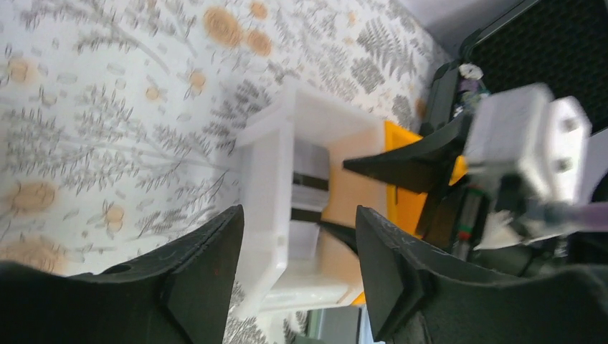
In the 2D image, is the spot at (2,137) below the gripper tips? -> No.
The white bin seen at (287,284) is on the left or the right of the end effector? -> Left.
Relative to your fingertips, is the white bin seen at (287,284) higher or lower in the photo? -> In the photo, the white bin seen at (287,284) appears lower than the fingertips.
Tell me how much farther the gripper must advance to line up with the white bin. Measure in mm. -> Estimated 10 mm.
